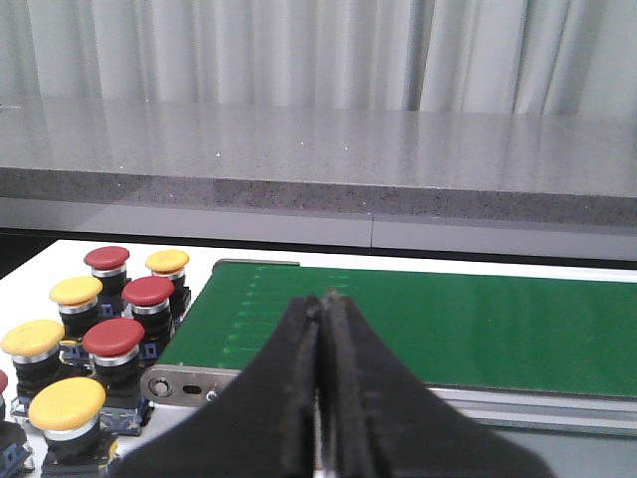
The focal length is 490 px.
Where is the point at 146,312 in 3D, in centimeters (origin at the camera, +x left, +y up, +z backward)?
(13.4, -7.4, -38.0)

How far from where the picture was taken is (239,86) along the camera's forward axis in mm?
1147

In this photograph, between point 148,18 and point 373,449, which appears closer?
point 373,449

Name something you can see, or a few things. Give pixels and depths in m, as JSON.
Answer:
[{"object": "red button", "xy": [112, 340], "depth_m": 0.322}, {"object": "yellow button", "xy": [66, 403], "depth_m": 0.269}]

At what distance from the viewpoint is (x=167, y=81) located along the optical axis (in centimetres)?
113.7

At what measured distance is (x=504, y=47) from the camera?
1.089 m

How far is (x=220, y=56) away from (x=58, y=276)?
0.716 metres

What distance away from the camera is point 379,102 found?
1.173m

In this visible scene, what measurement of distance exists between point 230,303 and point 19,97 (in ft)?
3.560

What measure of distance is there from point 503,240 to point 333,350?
559 mm

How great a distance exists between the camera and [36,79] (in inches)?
45.57

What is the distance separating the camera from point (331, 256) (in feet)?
2.014

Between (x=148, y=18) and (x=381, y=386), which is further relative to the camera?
(x=148, y=18)

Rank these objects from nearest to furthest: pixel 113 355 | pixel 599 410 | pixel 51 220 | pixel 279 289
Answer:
1. pixel 599 410
2. pixel 113 355
3. pixel 279 289
4. pixel 51 220

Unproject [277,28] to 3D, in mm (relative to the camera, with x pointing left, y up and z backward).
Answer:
(95, 423, -1101)

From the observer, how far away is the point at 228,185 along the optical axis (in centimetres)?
60.2

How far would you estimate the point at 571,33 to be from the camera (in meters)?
1.092

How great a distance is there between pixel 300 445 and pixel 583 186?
61.7 centimetres
